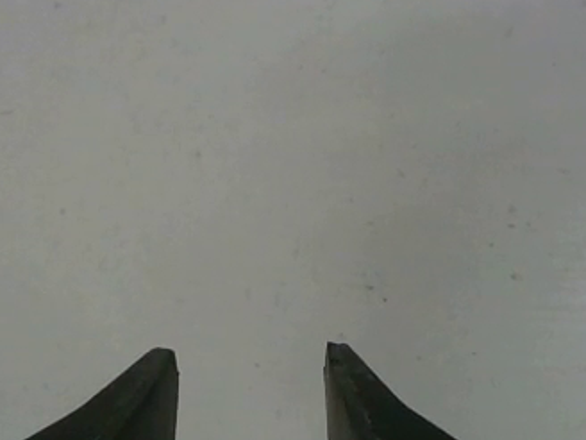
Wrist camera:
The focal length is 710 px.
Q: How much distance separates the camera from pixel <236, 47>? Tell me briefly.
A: Around 0.318m.
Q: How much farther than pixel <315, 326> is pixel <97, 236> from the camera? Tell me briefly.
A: The gap is 0.066m.
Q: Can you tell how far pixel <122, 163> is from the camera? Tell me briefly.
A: I'd estimate 0.333m.
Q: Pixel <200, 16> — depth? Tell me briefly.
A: Its depth is about 0.334m.
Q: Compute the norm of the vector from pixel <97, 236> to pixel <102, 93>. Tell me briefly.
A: Just about 0.075m.
